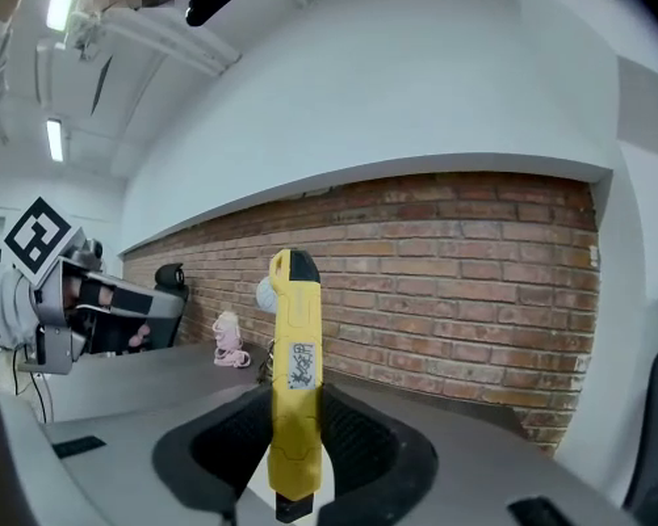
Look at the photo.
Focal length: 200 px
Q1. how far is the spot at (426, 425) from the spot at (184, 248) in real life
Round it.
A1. 67 in

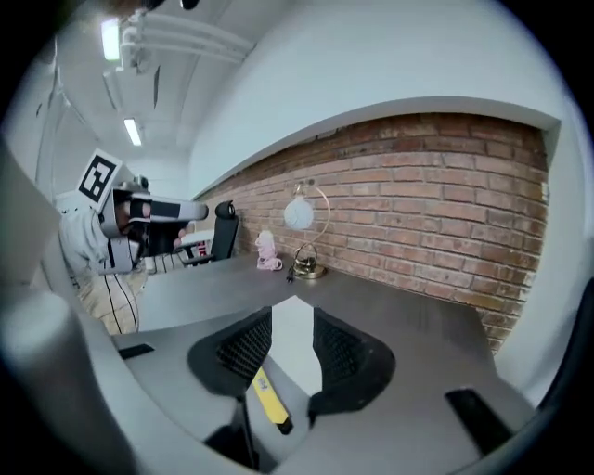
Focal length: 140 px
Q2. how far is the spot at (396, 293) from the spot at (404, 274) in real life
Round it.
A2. 3 in

